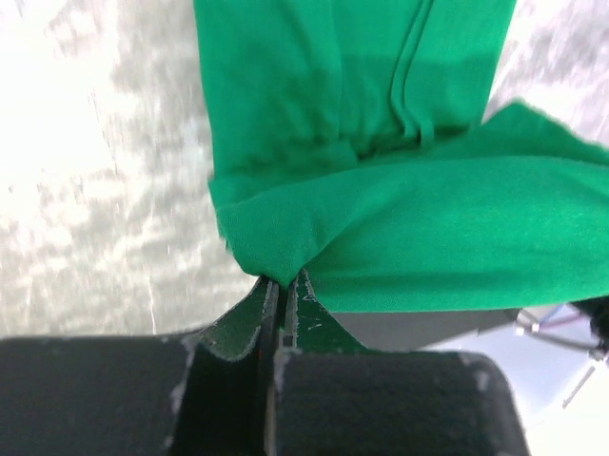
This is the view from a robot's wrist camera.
Next: the point at [578, 371] or the point at [185, 87], which is closer to the camera?
point at [185, 87]
the point at [430, 41] or the point at [563, 368] nearer to camera
point at [430, 41]
What depth would a depth sensor at the camera report for the point at [89, 318] (cm)?
26
